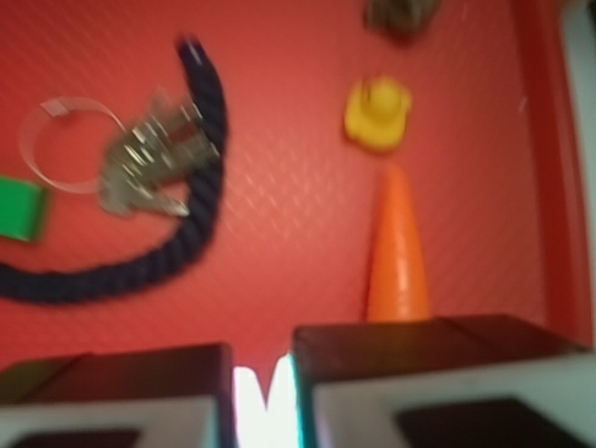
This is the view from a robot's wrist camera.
Q1. For this image, determine the depth of the spot at pixel 21,341. (in m)
A1. 0.194 m

Q2. distance from the spot at pixel 290,192 to the spot at pixel 21,341? (in m)
A2. 0.161 m

Q3. From where this photo was taken, how far away is the spot at pixel 147,138? (in m)
A3. 0.203 m

Q4. How much distance separates the camera from the spot at pixel 272,249? (in m)
A4. 0.210 m

Q5. How much distance lies between the spot at pixel 147,138 and the spot at pixel 199,236, point to point? (in m)
A5. 0.058 m

